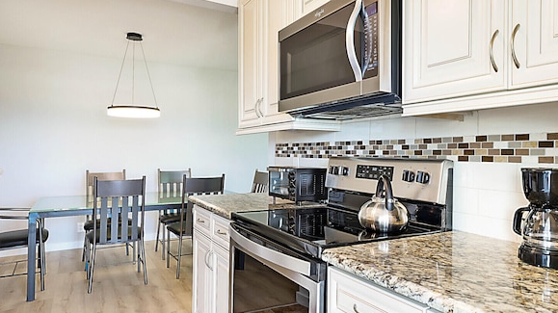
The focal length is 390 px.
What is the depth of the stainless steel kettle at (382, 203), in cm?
140.5
